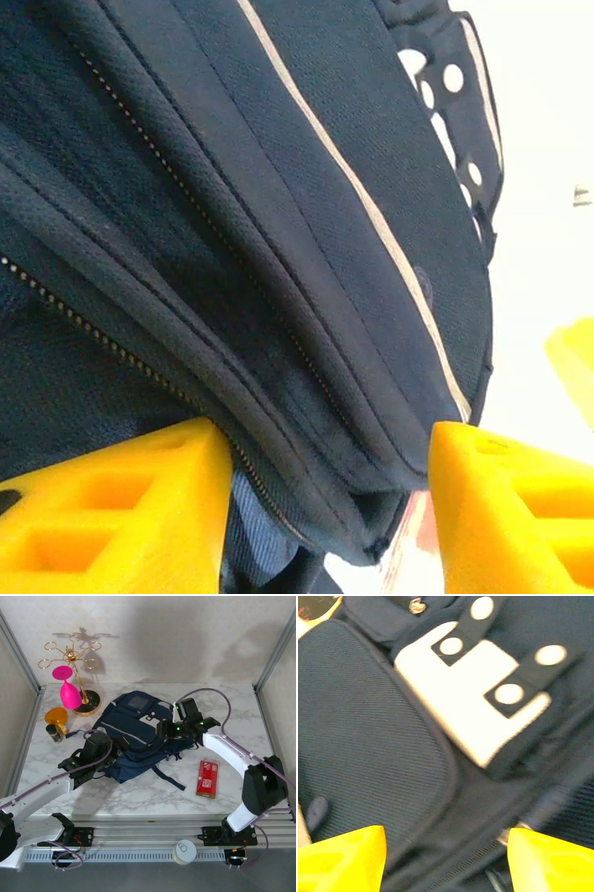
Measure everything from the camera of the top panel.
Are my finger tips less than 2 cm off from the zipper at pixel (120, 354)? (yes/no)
no

